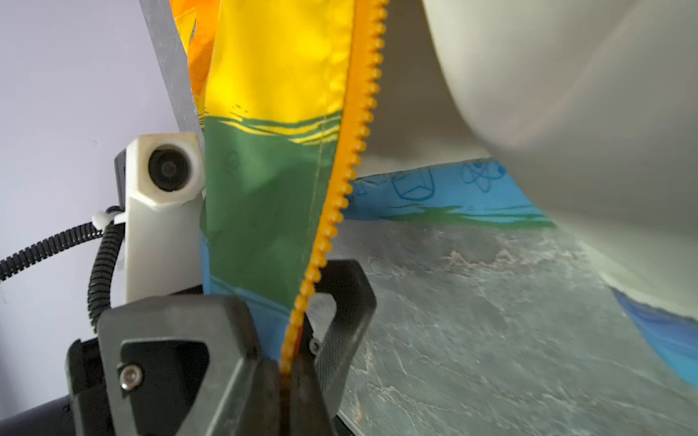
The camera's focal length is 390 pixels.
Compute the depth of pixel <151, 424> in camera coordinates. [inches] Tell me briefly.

Close to 4.4 inches.

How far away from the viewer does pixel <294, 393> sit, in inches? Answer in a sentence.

It's 3.3 inches away.

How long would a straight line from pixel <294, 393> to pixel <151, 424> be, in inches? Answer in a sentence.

The distance is about 2.2 inches.

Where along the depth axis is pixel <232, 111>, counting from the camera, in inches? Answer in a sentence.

Its depth is about 4.1 inches.

